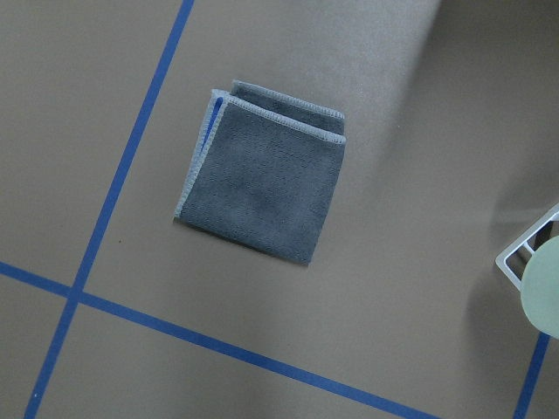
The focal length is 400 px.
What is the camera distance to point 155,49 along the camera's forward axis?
1.202 ft

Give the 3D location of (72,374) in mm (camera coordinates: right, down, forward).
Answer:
(-180, 145, 349)

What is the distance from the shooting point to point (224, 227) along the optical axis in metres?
0.35

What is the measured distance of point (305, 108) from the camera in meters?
0.35

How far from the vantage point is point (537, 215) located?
13.96 inches

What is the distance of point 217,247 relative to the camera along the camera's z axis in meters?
0.35

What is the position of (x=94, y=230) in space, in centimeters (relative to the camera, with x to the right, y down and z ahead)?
(-16.4, 1.9, 35.6)

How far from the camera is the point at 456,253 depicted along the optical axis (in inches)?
13.91

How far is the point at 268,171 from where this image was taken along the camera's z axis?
34.8cm

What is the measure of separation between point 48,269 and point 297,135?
0.25 meters

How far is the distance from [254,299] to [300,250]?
59mm

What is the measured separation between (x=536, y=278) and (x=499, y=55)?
206mm

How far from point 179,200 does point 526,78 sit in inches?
12.85

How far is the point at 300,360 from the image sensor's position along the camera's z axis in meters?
0.35

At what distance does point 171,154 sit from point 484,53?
0.970 feet

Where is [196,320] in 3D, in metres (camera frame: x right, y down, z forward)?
(-0.073, 0.098, 0.351)

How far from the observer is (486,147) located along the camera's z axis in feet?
1.18

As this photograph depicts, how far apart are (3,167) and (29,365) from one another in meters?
0.18
